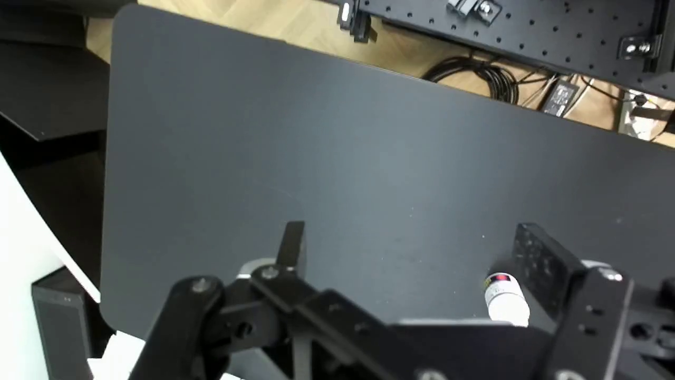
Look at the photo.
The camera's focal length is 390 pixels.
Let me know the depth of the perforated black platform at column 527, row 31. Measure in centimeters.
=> Roughly 49.6 centimeters.
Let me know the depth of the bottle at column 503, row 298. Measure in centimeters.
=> Roughly 58.0 centimeters.
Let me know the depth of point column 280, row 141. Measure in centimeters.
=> Roughly 66.0 centimeters.
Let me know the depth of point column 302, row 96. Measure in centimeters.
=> Roughly 62.9 centimeters.
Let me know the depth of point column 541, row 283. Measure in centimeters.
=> Roughly 13.8 centimeters.
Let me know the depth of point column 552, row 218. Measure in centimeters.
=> Roughly 60.0 centimeters.
